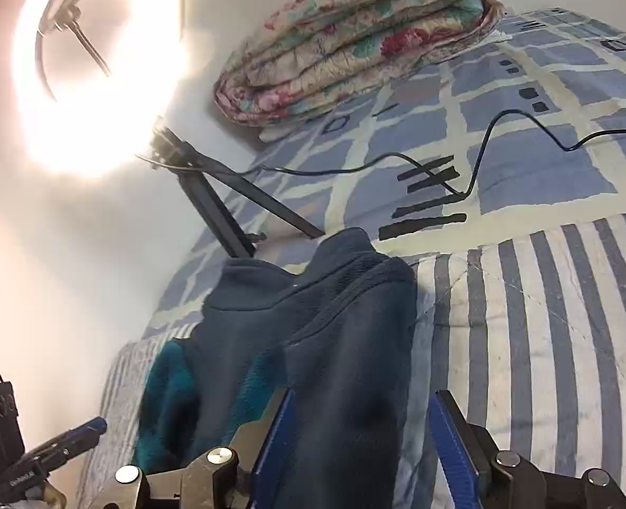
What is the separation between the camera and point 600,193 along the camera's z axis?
0.534ft

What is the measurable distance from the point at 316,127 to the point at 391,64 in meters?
0.228

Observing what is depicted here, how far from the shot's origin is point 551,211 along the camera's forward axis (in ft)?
0.597

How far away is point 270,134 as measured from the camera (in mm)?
846

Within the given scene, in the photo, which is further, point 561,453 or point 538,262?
point 538,262

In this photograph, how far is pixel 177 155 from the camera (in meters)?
0.292

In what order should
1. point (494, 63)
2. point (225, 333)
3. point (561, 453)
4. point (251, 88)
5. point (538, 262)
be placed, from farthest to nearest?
point (251, 88) → point (494, 63) → point (225, 333) → point (538, 262) → point (561, 453)

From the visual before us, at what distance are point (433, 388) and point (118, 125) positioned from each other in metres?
0.817

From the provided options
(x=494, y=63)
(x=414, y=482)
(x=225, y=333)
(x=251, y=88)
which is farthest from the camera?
(x=251, y=88)

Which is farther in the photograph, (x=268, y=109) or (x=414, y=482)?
(x=268, y=109)

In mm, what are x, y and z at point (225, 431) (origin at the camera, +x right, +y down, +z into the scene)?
(-65, 119, 196)

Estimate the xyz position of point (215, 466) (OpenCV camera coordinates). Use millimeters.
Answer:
(-26, 51, 65)

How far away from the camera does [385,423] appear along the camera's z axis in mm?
131

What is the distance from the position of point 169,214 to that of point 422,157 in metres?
0.572

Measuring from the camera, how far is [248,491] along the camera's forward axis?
0.200 feet

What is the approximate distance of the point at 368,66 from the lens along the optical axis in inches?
25.90

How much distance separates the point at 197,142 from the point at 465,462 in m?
0.885

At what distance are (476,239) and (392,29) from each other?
2.035 feet

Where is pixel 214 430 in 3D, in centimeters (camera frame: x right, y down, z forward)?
(-7.8, 12.7, 21.0)

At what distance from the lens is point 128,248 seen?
0.611 metres

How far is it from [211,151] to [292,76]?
287 mm

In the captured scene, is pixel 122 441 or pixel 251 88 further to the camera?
pixel 251 88

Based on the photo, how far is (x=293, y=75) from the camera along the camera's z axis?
2.353ft
